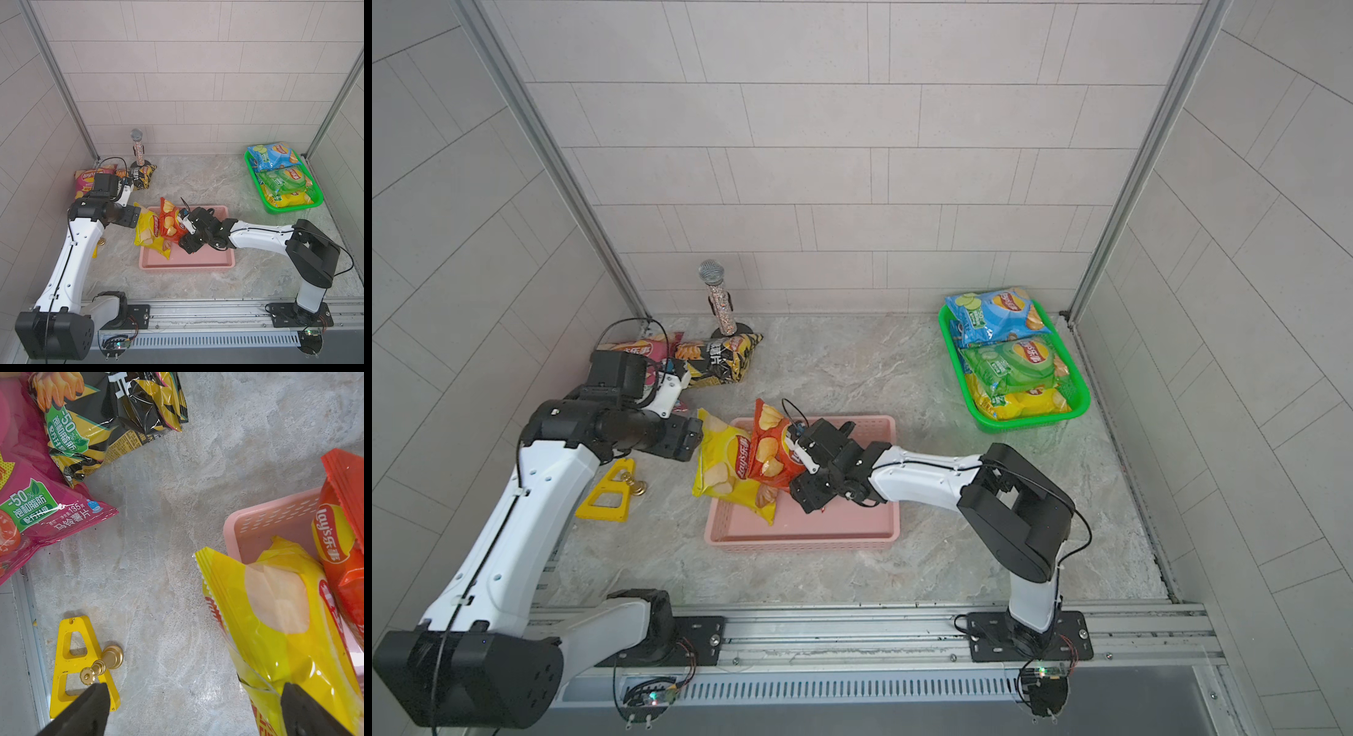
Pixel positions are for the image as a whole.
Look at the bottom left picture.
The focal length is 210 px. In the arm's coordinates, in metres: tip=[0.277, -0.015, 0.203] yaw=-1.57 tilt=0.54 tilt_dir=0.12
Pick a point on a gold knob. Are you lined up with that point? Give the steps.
Gold knob: at (104, 662)
Spot straight below the gripper: (206, 619)
Offset right in the picture ≈ -0.130 m
Offset up in the picture ≈ -0.048 m
Picture right, in the arm's axes = (cos(yaw), sin(yaw)) = (cos(-1.57), sin(-1.57)) = (0.001, -1.000)
Picture up, in the arm's axes = (-sin(yaw), cos(yaw)) = (1.000, 0.001)
Move = offset right × picture right + offset up × picture up = -0.130 × (0.001, -1.000) + (-0.048) × (1.000, 0.001) = (-0.048, 0.130) m
Goal = tip + move = (0.277, -0.015) + (-0.048, 0.130) = (0.229, 0.115) m
Distance to move = √((-0.048)² + 0.130²) = 0.139 m
Lined up (within 0.02 m)? 0.139 ≥ 0.02, so no
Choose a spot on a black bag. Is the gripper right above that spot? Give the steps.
Black bag: at (111, 408)
Spot straight below the gripper: (206, 619)
Offset right in the picture ≈ -0.100 m
Offset up in the picture ≈ 0.227 m
Picture right, in the arm's axes = (cos(yaw), sin(yaw)) = (cos(-1.57), sin(-1.57)) = (0.001, -1.000)
Picture up, in the arm's axes = (-sin(yaw), cos(yaw)) = (1.000, 0.001)
Move = offset right × picture right + offset up × picture up = -0.100 × (0.001, -1.000) + 0.227 × (1.000, 0.001) = (0.227, 0.100) m
Goal = tip + move = (0.277, -0.015) + (0.227, 0.100) = (0.504, 0.085) m
Distance to move = √(0.227² + 0.100²) = 0.248 m
Lined up (within 0.02 m)? 0.248 ≥ 0.02, so no
